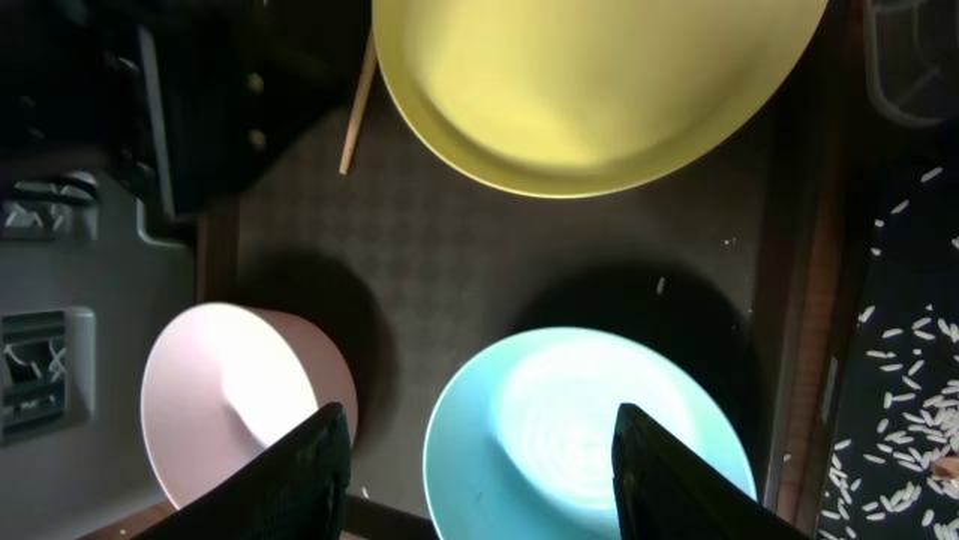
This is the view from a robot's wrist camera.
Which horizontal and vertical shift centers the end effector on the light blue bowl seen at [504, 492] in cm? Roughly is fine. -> 1 centimetre right and 11 centimetres down.
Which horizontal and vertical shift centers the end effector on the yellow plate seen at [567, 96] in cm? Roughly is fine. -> 4 centimetres right and 5 centimetres up.
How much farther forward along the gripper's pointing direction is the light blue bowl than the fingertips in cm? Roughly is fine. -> 9 centimetres.
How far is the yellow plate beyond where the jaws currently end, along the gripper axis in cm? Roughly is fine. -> 15 centimetres.
